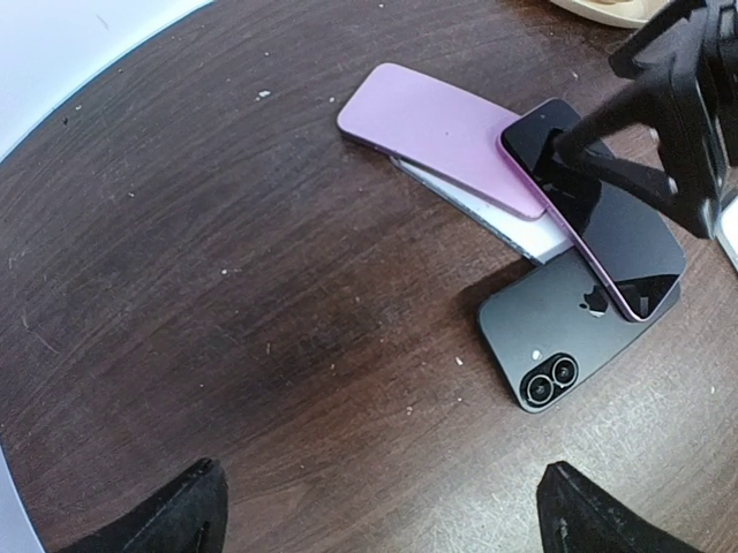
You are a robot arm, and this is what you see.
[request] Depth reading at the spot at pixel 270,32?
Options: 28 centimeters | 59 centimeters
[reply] 28 centimeters
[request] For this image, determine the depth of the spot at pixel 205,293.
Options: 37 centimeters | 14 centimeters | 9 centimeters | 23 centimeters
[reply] 23 centimeters
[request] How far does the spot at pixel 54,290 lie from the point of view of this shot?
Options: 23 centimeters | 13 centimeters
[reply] 23 centimeters
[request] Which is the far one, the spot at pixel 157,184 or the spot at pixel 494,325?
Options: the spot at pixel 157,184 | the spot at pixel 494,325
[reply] the spot at pixel 157,184
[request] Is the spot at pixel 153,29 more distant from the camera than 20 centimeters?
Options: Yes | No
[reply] Yes
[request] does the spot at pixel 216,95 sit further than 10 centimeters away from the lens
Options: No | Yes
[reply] Yes
